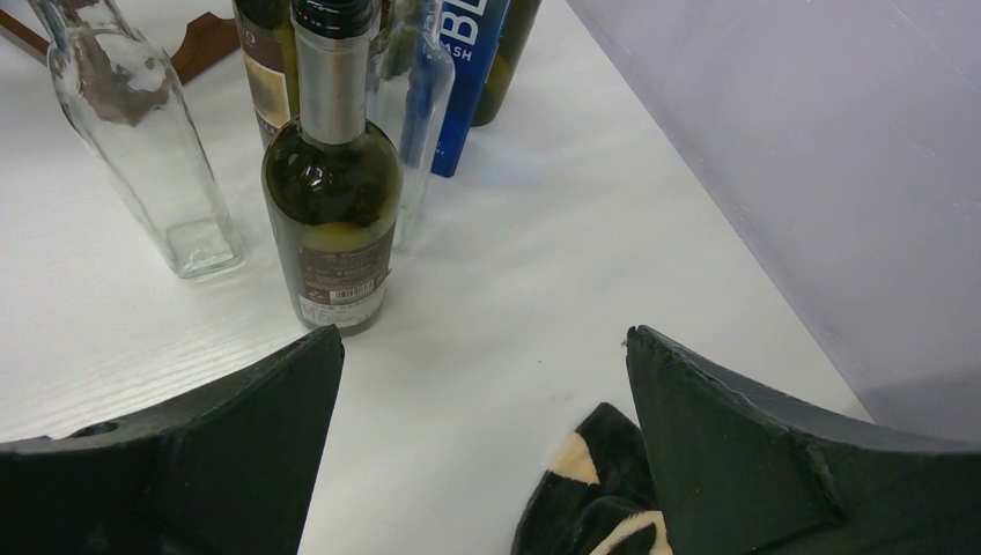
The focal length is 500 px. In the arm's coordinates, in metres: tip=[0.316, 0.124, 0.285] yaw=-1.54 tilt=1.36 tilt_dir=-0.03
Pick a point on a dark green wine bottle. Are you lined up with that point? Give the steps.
Dark green wine bottle: at (502, 74)
Going straight down, the gripper lands at: (387, 454)
Error right in the image ~ 0.076 m
Error up in the image ~ 0.357 m
Image right, in the arm's axes = (cos(yaw), sin(yaw)) = (cos(-1.54), sin(-1.54)) = (0.031, -1.000)
Image up, in the arm's axes = (-sin(yaw), cos(yaw)) = (1.000, 0.031)
Move = error right * image right + error up * image up = 0.076 * (0.031, -1.000) + 0.357 * (1.000, 0.031) = (0.359, -0.065) m
New position = tip + move = (0.316, 0.124) + (0.359, -0.065) = (0.675, 0.059) m
Length of the move = sqrt(0.359**2 + (-0.065)**2) = 0.365 m
Lined up (within 0.02 m)? 0.365 >= 0.02, so no
